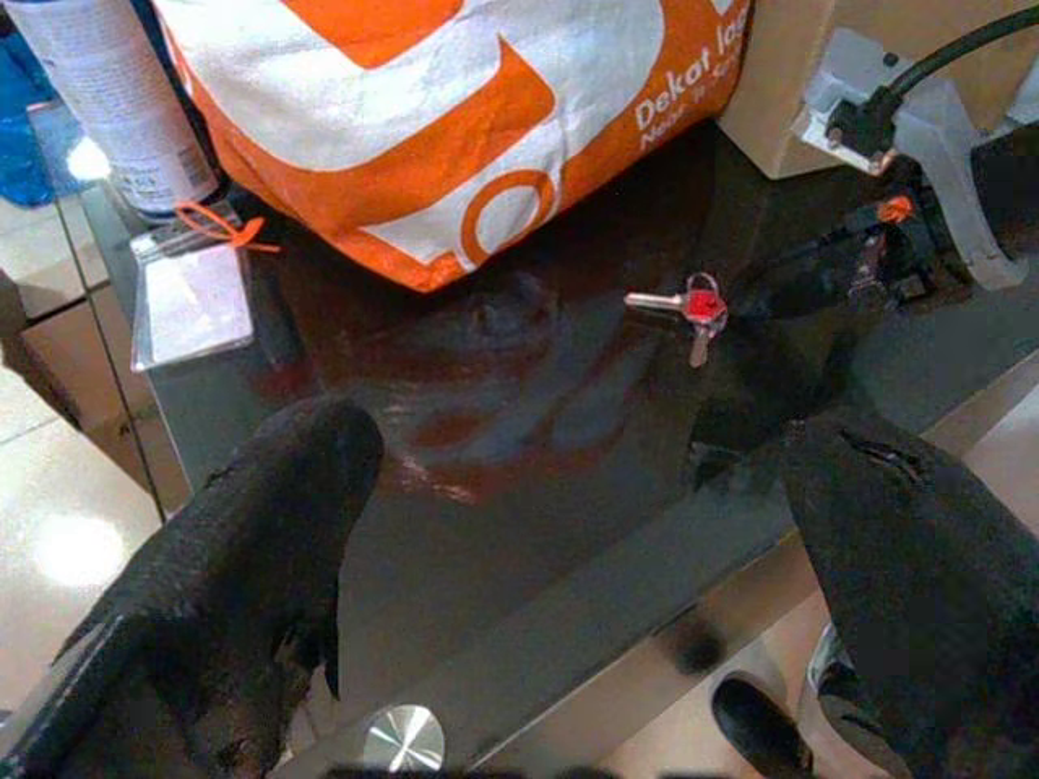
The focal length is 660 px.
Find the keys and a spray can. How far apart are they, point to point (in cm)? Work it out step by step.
Keys: pixel (697, 304), depth ≈ 35.0 cm
Spray can: pixel (106, 99), depth ≈ 35.1 cm
Gap across the image ≈ 33.5 cm
Depth gap = 35.1 − 35.0 = 0.1 cm
Straight-line distance = √(gap across the image² + depth gap²) = √(33.5² + 0.1²) = 33.5 cm
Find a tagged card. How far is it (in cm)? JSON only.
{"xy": [192, 294], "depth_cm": 37.7}
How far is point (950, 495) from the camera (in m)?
0.07
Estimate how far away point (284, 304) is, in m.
0.38
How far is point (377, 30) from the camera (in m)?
0.26
